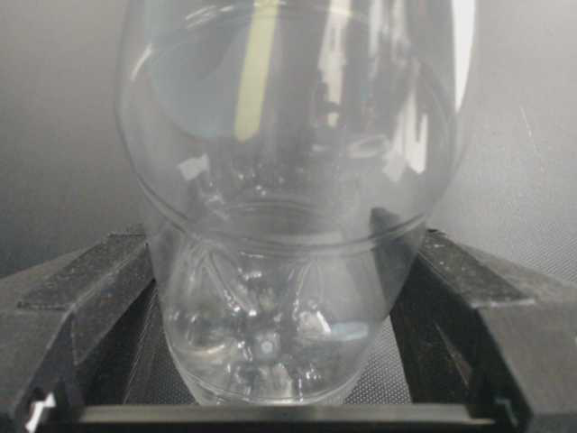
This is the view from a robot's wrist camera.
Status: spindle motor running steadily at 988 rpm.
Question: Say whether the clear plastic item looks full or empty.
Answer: It looks empty.

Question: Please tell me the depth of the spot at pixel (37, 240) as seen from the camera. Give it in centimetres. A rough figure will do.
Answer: 16 centimeters

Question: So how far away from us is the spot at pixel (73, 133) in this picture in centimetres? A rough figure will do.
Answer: 18 centimeters

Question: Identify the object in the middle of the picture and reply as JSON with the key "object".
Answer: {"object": "clear plastic bottle"}

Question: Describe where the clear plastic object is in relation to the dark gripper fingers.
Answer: The clear plastic object is between the two dark gripper fingers.

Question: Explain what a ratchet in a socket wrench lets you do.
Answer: It lets you keep turning a fastener one way by swinging the handle back and forth without lifting the tool off.

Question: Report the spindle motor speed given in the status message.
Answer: 988 rpm

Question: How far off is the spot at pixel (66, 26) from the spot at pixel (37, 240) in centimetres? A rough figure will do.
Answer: 9 centimeters

